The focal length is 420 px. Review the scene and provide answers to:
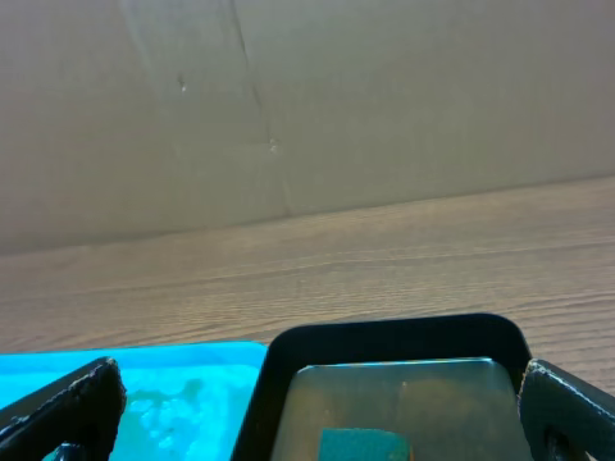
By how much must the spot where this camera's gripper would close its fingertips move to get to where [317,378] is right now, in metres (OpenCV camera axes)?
(0.006, 0.086, 0.244)

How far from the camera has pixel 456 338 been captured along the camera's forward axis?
0.32 metres

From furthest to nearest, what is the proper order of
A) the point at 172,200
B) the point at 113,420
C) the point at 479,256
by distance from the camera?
the point at 172,200, the point at 479,256, the point at 113,420

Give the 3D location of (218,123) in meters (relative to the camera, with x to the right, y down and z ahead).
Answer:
(-0.128, -0.155, 0.606)

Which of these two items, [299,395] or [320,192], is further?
[320,192]

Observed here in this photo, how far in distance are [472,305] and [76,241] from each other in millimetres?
691

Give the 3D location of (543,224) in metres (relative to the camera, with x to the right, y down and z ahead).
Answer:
(0.280, -0.007, 0.481)

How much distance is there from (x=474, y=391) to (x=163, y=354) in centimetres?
28.0

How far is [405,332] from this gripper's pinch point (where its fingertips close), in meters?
0.25

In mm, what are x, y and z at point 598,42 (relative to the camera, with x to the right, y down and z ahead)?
(349, -224, 481)

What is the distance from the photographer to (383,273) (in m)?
0.47

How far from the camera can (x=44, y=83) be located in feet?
2.04

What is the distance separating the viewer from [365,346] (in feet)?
1.10

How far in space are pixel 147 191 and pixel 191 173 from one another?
8.8cm

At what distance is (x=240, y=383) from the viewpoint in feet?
1.16

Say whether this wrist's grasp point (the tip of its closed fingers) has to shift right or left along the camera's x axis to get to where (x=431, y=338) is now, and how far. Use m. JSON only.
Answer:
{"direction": "right", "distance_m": 0.094}

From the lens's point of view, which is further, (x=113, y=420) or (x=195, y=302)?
(x=195, y=302)

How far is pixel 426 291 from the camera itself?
16.44 inches

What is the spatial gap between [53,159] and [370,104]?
519mm

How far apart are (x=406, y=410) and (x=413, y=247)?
24.1 cm

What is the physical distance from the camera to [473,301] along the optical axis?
387 millimetres

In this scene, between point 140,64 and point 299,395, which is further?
point 140,64

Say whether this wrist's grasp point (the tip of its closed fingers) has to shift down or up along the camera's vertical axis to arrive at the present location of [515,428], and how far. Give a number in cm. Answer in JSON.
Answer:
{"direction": "down", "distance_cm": 9.3}

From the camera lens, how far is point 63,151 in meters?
0.67

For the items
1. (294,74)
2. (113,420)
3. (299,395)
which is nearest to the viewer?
(113,420)

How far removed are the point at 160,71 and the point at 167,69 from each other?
0.01 m

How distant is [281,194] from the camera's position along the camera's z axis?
25.40 inches
